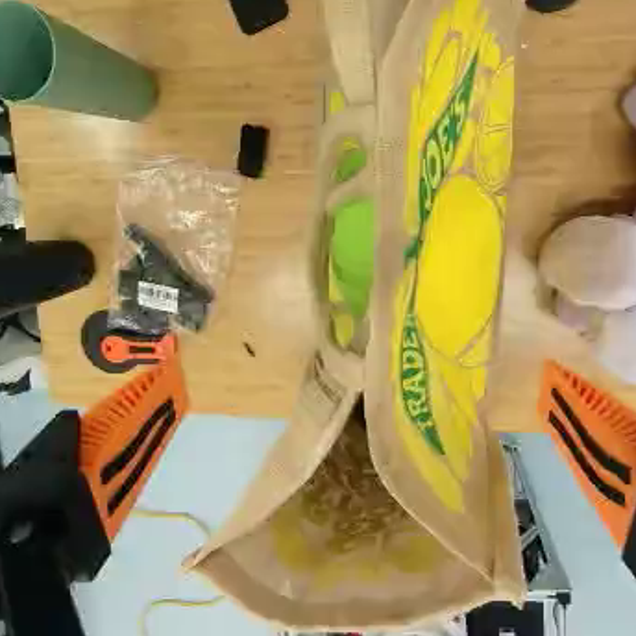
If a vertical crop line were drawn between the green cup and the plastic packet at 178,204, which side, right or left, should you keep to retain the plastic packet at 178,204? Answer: right
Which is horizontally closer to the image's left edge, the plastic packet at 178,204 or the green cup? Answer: the green cup
